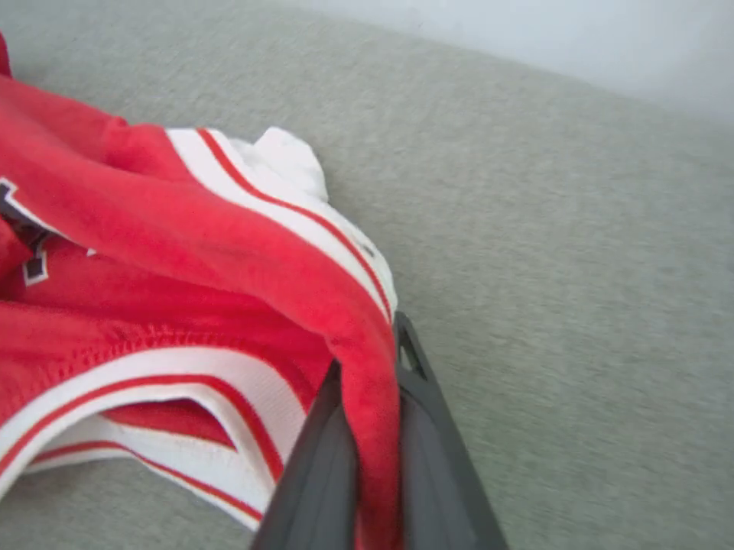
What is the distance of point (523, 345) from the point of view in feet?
0.50

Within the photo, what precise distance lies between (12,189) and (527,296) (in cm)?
19.6

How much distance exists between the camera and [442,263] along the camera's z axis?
6.49 inches

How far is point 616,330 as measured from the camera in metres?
0.16

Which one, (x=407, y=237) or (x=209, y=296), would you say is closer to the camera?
(x=209, y=296)

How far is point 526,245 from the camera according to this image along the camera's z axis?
171 mm

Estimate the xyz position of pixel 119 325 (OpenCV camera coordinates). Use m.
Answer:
(-0.082, 0.017, 0.127)

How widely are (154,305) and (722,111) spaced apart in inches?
17.64

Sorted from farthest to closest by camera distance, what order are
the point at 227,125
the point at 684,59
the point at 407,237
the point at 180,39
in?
the point at 684,59 → the point at 180,39 → the point at 227,125 → the point at 407,237

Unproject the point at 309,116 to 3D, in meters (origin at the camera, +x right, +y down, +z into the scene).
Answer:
(-0.031, -0.083, 0.199)

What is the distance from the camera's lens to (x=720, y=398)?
0.15 meters

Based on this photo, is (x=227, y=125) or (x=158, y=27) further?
(x=158, y=27)

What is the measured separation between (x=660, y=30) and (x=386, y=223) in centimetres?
29.1

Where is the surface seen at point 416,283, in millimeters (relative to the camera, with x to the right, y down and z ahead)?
(21, 3, 160)

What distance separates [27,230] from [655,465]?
9.90 inches

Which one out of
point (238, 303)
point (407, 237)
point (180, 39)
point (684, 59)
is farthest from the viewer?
point (684, 59)

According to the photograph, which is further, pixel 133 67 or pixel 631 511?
pixel 133 67

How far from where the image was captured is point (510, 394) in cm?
14.4

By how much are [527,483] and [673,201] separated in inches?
6.39

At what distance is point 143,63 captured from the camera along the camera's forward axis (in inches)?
8.43

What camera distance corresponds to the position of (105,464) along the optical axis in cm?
13.4

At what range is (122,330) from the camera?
125 mm

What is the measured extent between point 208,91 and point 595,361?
231mm
